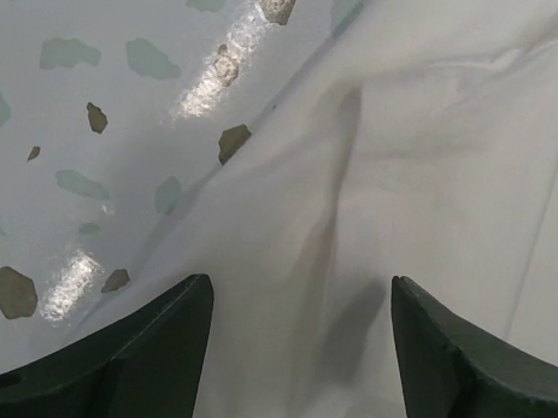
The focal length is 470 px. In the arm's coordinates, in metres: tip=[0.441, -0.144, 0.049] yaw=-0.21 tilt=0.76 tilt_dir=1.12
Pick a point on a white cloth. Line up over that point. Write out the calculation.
White cloth: at (499, 152)
Spot straight below the gripper: (284, 261)
Offset right in the image ~ 0.092 m
Offset up in the image ~ 0.042 m
Image right, in the arm's axes = (cos(yaw), sin(yaw)) = (cos(-0.21), sin(-0.21)) = (0.978, -0.208)
Image up, in the arm's axes = (-sin(yaw), cos(yaw)) = (0.208, 0.978)
Move = offset right * image right + offset up * image up = 0.092 * (0.978, -0.208) + 0.042 * (0.208, 0.978) = (0.099, 0.022) m
Goal = tip + move = (0.441, -0.144) + (0.099, 0.022) = (0.540, -0.122) m
Distance to move = sqrt(0.099**2 + 0.022**2) = 0.101 m
Already lined up (within 0.02 m)? 0.101 >= 0.02, so no
